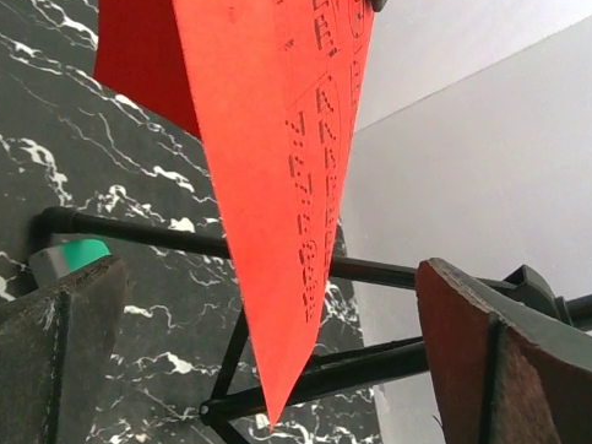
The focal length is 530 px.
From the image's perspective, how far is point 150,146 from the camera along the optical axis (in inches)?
19.52

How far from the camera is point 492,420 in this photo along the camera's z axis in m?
0.096

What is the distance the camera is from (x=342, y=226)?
33.17 inches

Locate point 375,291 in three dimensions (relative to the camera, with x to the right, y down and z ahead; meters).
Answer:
(0.115, 0.100, 0.775)

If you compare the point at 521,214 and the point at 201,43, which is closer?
the point at 201,43

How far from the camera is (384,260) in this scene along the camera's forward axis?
2.586ft

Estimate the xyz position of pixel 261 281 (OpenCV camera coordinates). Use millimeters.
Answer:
(-11, 18, 166)

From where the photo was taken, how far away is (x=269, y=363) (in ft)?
0.621

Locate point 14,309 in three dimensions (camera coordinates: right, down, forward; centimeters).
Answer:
(-5.4, 1.7, 10.2)

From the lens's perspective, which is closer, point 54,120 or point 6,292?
point 6,292

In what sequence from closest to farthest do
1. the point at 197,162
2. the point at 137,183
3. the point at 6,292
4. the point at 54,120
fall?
1. the point at 6,292
2. the point at 54,120
3. the point at 137,183
4. the point at 197,162

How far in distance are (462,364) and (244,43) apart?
8.6 cm

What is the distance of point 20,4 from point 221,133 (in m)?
0.389

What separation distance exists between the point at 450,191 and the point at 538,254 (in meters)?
0.152

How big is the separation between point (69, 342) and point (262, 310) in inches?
2.78

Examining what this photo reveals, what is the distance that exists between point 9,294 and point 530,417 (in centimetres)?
32.6

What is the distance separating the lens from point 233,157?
0.437ft

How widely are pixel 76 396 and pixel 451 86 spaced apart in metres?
0.815

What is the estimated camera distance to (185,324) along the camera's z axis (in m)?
0.452

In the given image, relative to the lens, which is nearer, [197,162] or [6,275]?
[6,275]

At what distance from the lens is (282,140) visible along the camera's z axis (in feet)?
0.499

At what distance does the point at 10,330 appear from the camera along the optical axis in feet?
0.298

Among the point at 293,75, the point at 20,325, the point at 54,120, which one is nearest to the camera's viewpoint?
the point at 20,325
